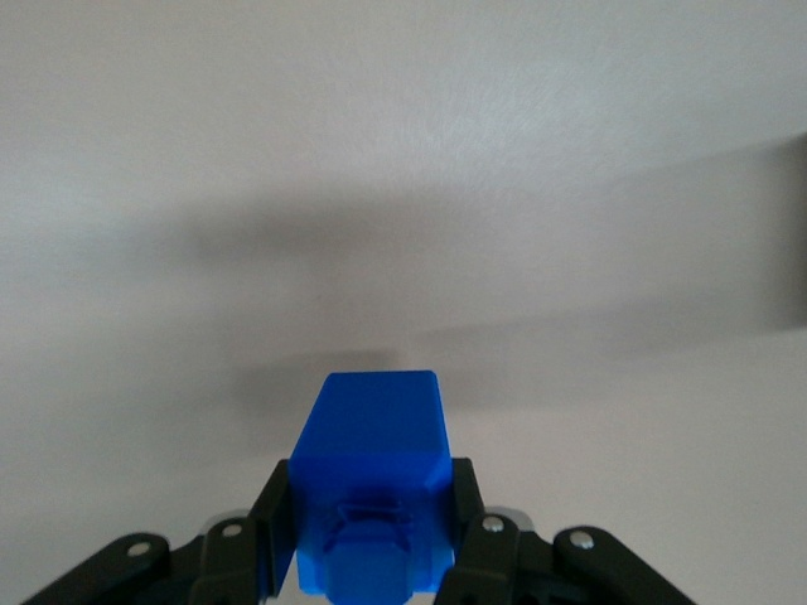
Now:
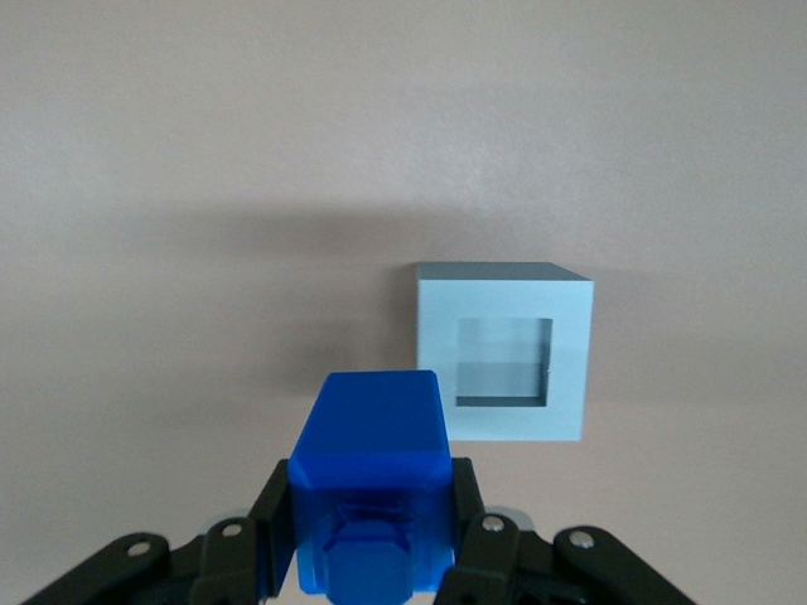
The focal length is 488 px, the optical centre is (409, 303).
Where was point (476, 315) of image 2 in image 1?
out of view
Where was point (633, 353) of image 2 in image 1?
out of view
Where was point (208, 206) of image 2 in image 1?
[511, 112]
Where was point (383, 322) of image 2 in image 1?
[762, 230]
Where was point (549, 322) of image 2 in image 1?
out of view
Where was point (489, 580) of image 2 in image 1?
on the gripper
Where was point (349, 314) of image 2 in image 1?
[715, 229]
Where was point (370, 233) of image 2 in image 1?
[741, 106]
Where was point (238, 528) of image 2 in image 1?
on the gripper
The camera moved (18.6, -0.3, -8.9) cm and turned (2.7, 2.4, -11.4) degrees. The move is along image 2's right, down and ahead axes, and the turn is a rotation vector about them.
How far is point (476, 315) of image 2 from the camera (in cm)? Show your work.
In image 1: out of view, so can't triangulate
Depth by eye ≈ 25.6 cm
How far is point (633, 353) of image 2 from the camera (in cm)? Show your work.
In image 1: out of view, so can't triangulate
Depth by eye ≈ 34.3 cm
